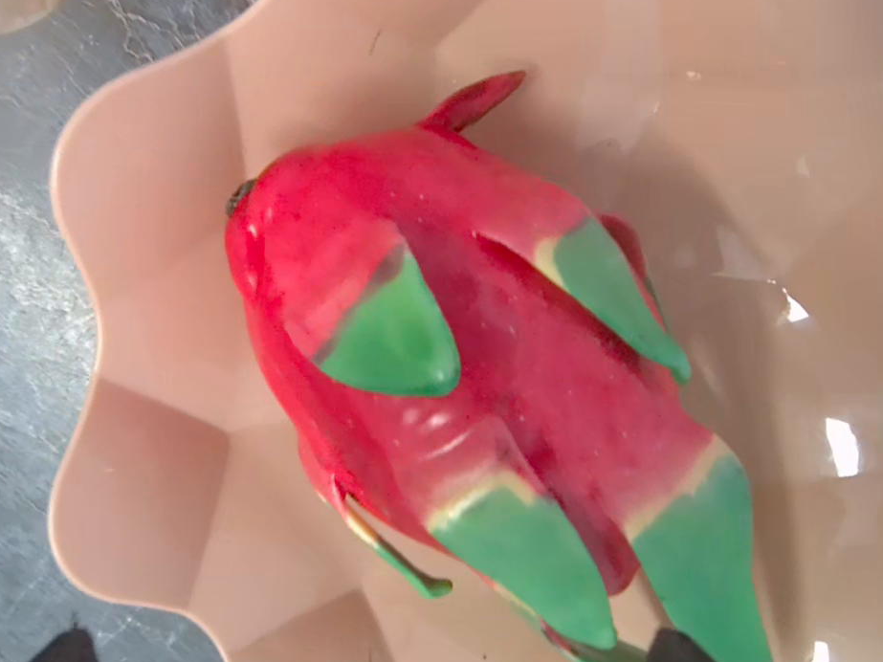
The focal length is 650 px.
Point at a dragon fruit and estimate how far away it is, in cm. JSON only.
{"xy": [431, 345], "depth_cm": 11.2}
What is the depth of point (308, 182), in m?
0.14
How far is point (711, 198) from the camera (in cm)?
19.1
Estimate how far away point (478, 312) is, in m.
0.12
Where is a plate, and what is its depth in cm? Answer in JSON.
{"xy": [731, 47], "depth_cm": 16.6}
